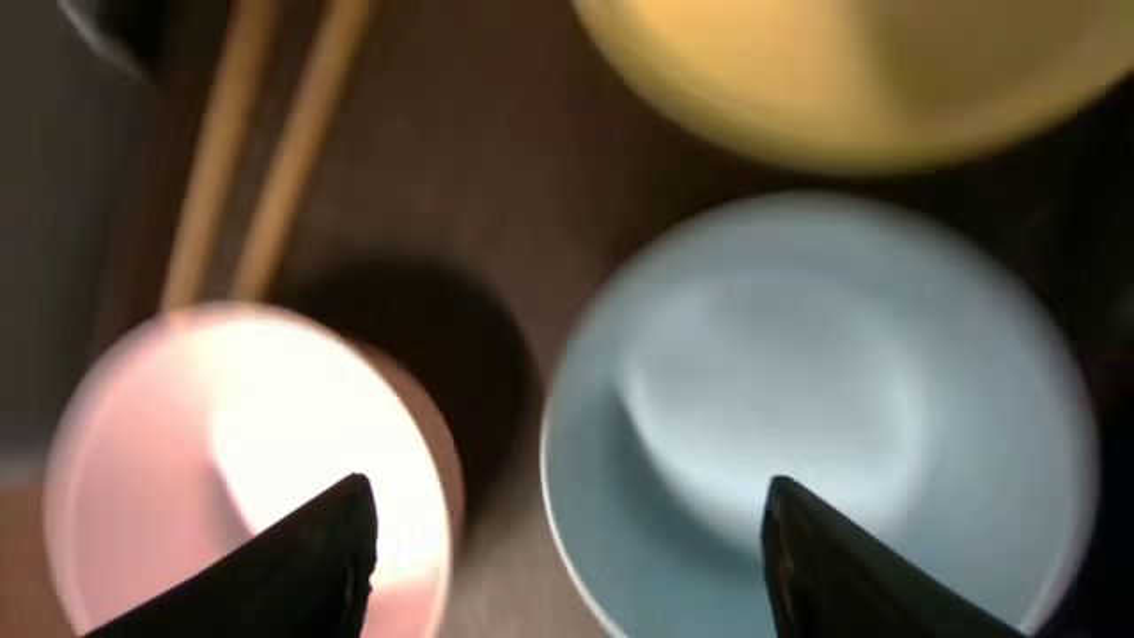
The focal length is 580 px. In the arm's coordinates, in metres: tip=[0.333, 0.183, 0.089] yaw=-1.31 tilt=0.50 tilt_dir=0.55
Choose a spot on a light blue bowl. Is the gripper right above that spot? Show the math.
Light blue bowl: at (989, 530)
Going straight down, the gripper lands at: (601, 448)
Offset right in the image ≈ 0.099 m
Offset up in the image ≈ -0.015 m
Image right, in the arm's axes = (cos(yaw), sin(yaw)) = (cos(-1.31), sin(-1.31)) = (0.258, -0.966)
Image up, in the arm's axes = (-sin(yaw), cos(yaw)) = (0.966, 0.258)
Move = offset right * image right + offset up * image up = 0.099 * (0.258, -0.966) + (-0.015) * (0.966, 0.258) = (0.011, -0.100) m
New position = tip + move = (0.333, 0.183) + (0.011, -0.100) = (0.344, 0.083) m
Length of the move = sqrt(0.011^2 + (-0.100)^2) = 0.101 m
Lined up (within 0.02 m)? 0.101 >= 0.02, so no
